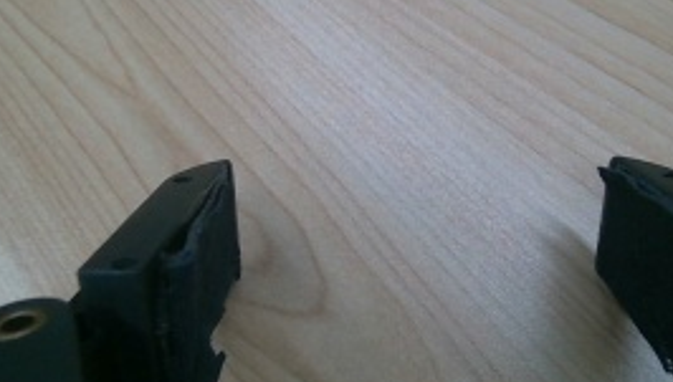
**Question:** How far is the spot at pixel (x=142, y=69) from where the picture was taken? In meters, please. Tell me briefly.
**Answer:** Somewhere near 0.131 meters.

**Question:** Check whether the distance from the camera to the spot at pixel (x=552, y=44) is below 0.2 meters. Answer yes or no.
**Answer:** yes

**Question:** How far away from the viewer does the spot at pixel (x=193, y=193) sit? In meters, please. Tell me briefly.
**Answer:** About 0.080 meters.

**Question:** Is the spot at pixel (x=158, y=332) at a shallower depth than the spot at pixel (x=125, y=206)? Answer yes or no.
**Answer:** yes

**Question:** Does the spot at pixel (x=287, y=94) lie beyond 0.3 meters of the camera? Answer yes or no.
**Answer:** no

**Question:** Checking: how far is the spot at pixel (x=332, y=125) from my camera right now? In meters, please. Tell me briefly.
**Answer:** Roughly 0.121 meters.

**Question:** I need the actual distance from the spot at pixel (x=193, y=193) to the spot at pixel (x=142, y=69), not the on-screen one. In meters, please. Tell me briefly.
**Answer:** Roughly 0.064 meters.

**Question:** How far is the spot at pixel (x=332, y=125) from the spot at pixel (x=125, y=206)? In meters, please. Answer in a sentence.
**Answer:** It comes to 0.046 meters.

